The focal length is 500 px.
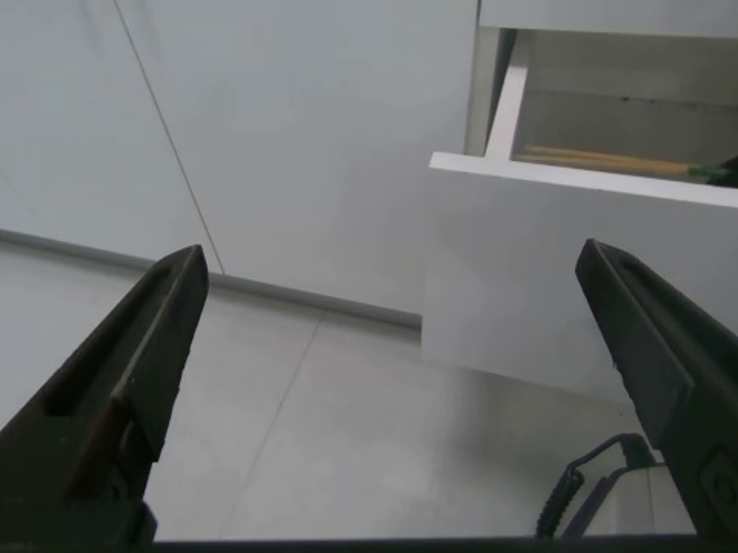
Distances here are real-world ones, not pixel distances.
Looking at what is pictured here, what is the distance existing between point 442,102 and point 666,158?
277 millimetres

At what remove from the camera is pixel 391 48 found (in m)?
0.49

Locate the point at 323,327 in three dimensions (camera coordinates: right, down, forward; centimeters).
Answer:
(-8.1, 8.8, 87.3)

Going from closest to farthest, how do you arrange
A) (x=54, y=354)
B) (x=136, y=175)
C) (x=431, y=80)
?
1. (x=431, y=80)
2. (x=136, y=175)
3. (x=54, y=354)

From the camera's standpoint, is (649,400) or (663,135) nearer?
(649,400)

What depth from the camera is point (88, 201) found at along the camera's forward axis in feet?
2.60

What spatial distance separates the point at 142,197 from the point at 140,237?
0.10 m

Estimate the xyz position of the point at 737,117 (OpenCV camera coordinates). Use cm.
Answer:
(44.4, -19.2, 61.9)

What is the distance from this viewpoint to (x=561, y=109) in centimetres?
65.3

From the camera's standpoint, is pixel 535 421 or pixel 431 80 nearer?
pixel 431 80

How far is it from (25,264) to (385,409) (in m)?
0.80

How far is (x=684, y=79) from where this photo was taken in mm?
629

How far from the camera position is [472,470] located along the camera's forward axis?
2.292 ft

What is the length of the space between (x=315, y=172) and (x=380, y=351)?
33.9 cm

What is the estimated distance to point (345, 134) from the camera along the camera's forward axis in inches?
22.48

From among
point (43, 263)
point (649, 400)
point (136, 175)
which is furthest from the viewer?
point (43, 263)

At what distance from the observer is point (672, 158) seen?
58.1cm

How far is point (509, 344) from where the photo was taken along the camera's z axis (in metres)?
0.42

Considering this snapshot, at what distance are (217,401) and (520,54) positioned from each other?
0.64m

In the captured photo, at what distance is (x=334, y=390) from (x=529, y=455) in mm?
301

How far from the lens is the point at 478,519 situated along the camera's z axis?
0.66 m

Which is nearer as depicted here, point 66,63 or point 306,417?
point 66,63

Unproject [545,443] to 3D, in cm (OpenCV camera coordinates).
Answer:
(24.7, 23.6, 71.8)
